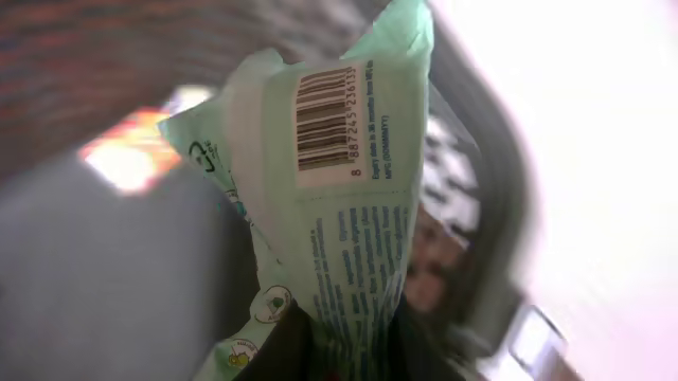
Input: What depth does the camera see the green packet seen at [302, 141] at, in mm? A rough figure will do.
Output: About 77 millimetres
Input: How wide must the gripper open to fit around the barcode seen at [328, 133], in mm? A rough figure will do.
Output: About 14 millimetres
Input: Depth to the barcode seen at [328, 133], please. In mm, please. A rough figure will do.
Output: About 76 millimetres
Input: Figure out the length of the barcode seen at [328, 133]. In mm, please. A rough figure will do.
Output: About 22 millimetres
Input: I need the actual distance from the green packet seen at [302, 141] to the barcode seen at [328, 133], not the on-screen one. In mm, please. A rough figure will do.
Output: About 6 millimetres
